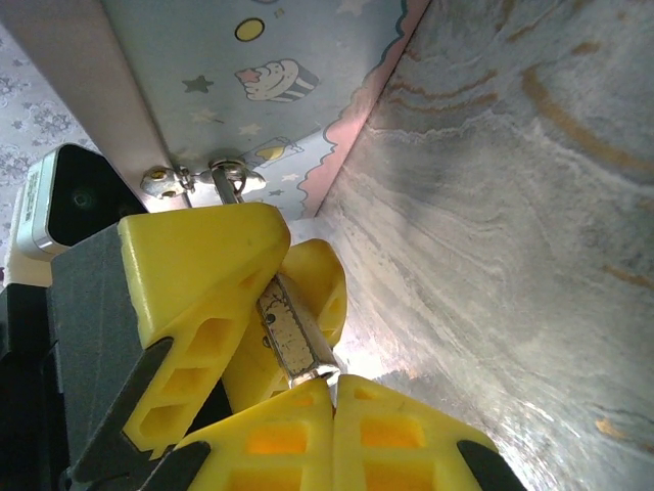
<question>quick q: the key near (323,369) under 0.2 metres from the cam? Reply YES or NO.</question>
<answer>YES</answer>
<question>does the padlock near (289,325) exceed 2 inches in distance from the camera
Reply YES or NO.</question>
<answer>YES</answer>
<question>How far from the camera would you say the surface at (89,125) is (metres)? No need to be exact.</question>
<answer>The surface at (89,125) sits about 0.09 metres away.</answer>
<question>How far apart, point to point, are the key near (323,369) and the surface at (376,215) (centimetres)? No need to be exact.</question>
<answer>It comes to 6 centimetres.</answer>
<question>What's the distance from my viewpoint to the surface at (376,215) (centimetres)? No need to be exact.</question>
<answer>It's 13 centimetres away.</answer>
